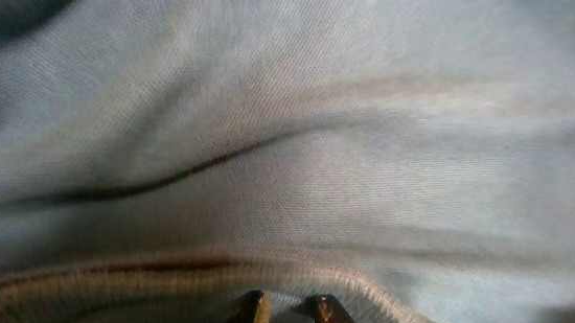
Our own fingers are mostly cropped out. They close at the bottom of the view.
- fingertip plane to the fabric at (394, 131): 5.3 centimetres
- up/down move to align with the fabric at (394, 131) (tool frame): up by 3.6 centimetres
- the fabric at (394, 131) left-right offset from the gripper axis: right by 3.8 centimetres
